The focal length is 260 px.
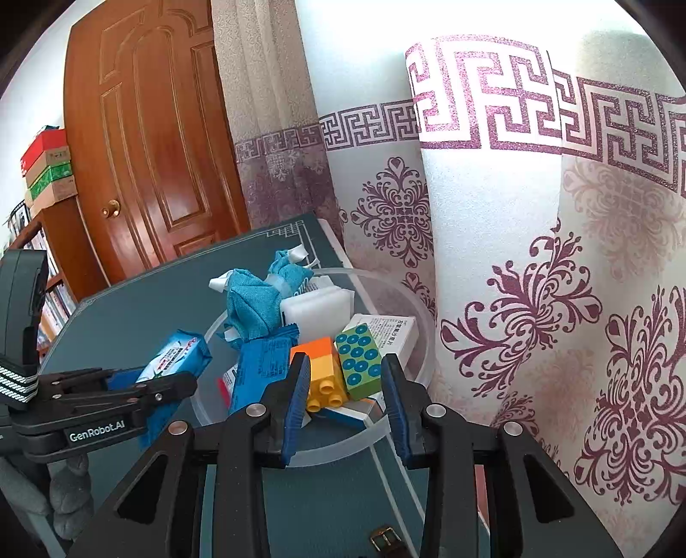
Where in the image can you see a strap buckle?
(386,538)

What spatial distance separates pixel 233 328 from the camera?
22.3 centimetres

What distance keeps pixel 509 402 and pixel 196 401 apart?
281 mm

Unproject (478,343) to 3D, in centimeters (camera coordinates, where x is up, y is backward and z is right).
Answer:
(-2.8, -12.4, 7.1)

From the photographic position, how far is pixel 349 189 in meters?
0.328

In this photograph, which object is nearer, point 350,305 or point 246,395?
point 246,395

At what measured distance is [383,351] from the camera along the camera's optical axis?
0.198 m

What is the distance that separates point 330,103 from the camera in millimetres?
267

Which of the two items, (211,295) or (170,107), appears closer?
(211,295)

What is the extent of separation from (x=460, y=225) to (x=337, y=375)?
4.50 inches

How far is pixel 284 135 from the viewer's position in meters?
0.480

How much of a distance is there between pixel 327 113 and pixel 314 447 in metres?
0.354

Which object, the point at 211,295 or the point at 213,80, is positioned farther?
the point at 213,80

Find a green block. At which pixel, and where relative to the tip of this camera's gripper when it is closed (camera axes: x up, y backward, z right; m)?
(357, 360), offset (-0.011, -0.046, 0.008)

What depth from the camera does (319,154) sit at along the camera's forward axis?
1.667 ft

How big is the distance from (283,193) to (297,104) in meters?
0.206

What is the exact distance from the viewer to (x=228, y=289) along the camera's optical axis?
20.3 centimetres

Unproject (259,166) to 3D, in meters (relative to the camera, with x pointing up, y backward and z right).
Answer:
(0.271, -0.513, -0.185)

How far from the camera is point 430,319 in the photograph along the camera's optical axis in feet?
0.719

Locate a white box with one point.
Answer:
(397, 333)
